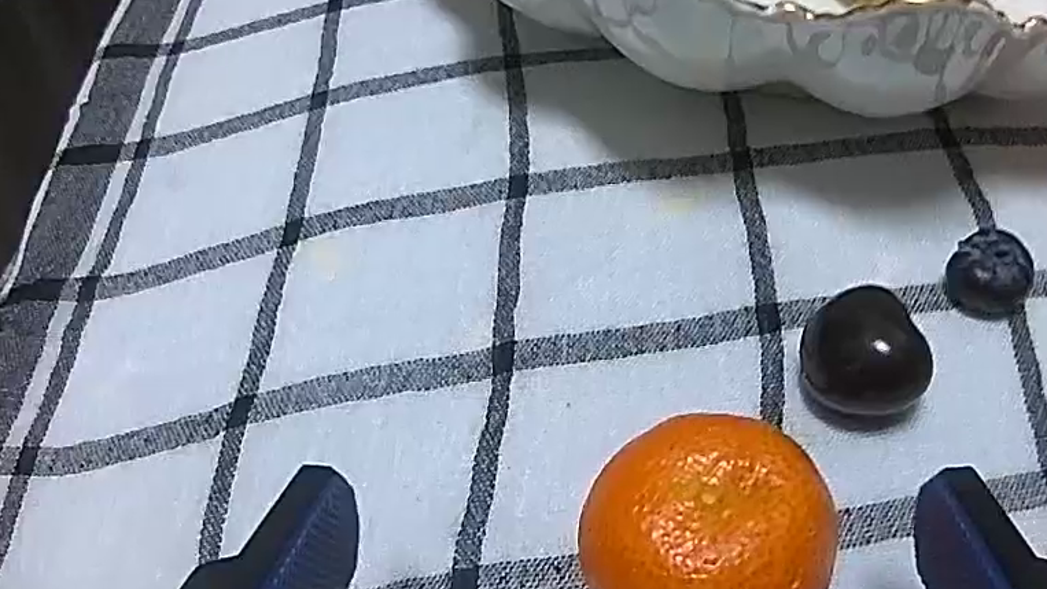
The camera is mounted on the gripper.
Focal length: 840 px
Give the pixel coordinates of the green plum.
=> can't see any green plum
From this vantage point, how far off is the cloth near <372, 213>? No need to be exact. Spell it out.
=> twenty-one centimetres
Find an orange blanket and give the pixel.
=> not found
